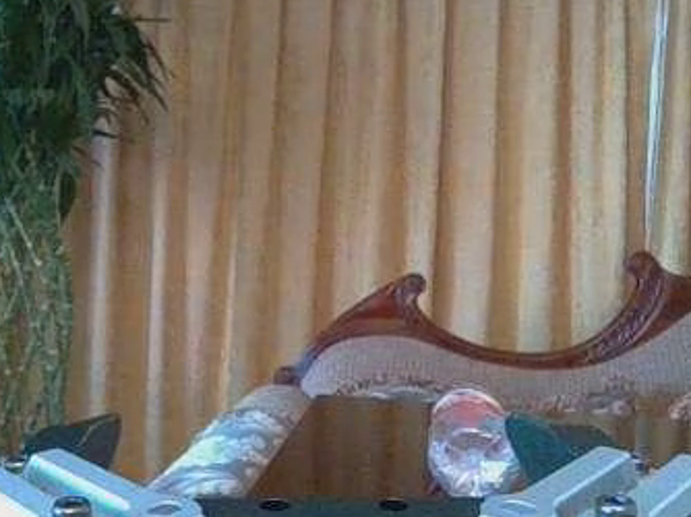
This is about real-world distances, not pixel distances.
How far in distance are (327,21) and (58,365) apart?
1.363 metres

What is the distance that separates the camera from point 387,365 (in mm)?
2000

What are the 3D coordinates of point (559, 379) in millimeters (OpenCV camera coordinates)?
(506, 287, 1996)

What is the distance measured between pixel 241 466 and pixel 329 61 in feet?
5.265

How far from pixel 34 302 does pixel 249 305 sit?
75.6 centimetres

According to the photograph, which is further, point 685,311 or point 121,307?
point 121,307

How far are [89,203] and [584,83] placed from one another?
1.634 m

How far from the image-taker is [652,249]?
2.536 meters

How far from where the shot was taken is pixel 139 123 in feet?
8.787

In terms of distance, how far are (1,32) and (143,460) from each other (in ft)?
4.836

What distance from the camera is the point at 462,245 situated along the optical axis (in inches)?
102.67

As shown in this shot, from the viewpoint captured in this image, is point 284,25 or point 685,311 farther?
point 284,25

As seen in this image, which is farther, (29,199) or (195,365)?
(195,365)

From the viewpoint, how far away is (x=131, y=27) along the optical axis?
2.111 m

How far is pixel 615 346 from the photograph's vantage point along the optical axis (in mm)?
2075

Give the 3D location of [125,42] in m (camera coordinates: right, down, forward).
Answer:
(-0.568, -0.558, 2.046)

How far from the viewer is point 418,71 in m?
2.605

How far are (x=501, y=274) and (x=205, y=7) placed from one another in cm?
129.7

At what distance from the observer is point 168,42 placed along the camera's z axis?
2.656m

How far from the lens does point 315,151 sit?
2640 mm

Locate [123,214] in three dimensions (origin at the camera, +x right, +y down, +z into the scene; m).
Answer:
(-0.749, -0.150, 2.687)
